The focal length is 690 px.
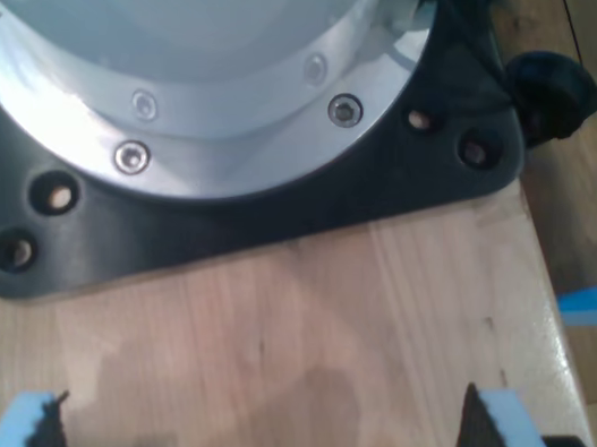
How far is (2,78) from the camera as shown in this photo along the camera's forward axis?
16.7 centimetres

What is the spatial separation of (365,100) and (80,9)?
0.301 ft

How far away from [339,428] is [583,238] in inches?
33.31

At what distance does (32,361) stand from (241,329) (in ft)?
0.18

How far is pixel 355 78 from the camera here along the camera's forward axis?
135 mm

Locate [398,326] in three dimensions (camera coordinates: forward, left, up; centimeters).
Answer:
(18.0, -2.6, -2.7)

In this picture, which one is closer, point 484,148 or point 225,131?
point 225,131

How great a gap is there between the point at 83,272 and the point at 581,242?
2.877 ft

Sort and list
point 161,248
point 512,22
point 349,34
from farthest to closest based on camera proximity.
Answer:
point 512,22 > point 161,248 > point 349,34

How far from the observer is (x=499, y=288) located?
7.19 inches

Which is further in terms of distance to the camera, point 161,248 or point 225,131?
point 161,248

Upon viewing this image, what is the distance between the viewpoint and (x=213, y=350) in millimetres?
177

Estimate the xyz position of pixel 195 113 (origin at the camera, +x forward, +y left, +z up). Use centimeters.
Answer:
(11.9, 1.8, 1.9)

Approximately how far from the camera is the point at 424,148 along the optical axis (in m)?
0.18

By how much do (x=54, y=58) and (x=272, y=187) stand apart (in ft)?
0.22

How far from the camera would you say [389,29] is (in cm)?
12.7

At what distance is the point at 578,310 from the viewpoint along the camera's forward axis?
78.0 cm

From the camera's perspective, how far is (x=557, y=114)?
0.18 metres

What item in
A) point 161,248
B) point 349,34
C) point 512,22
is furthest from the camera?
point 512,22

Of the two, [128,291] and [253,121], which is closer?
[253,121]

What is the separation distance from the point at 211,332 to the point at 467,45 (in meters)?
0.10

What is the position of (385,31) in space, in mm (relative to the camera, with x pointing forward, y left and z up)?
(125, -16, 35)

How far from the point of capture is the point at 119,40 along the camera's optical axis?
91 mm
